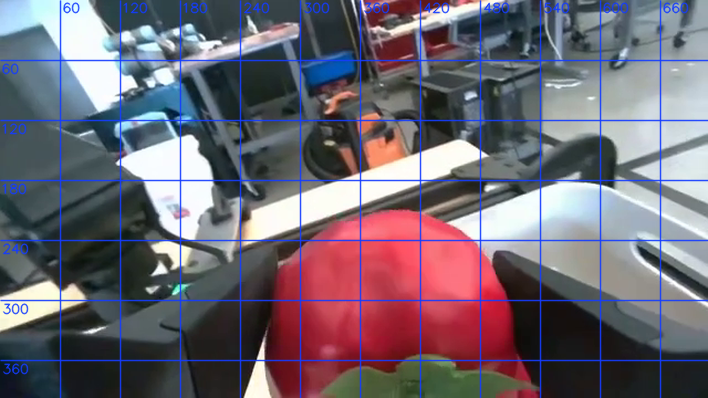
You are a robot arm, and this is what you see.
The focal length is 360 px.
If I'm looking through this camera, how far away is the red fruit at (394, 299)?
7.9 centimetres
